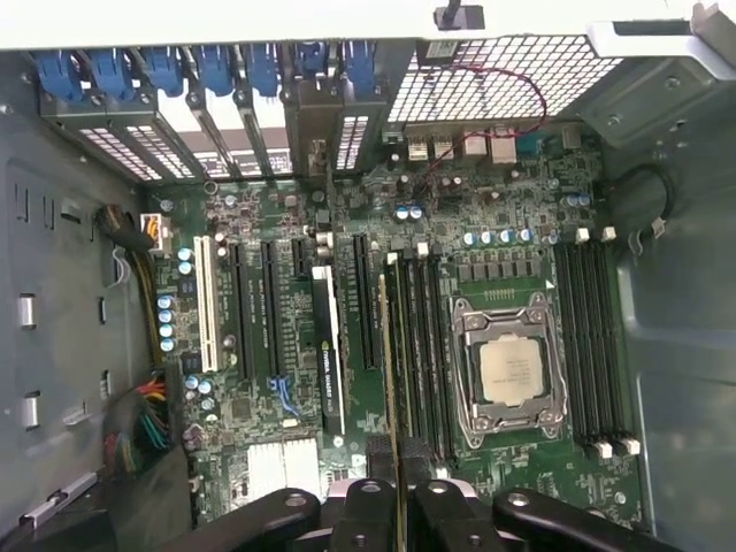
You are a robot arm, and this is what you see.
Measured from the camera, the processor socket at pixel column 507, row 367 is 31 cm away.
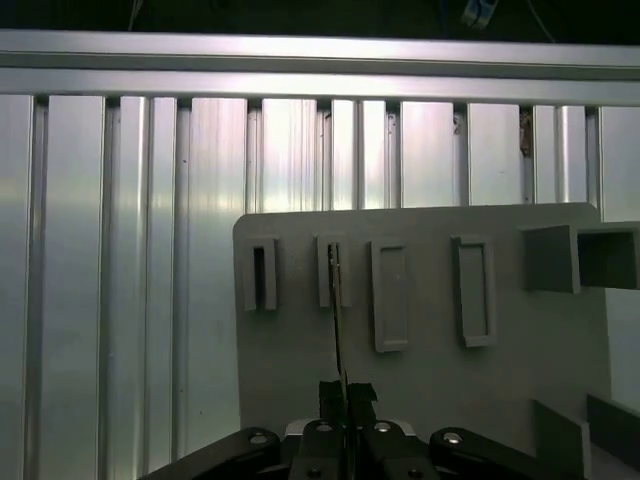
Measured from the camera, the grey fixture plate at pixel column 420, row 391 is 21 cm away.
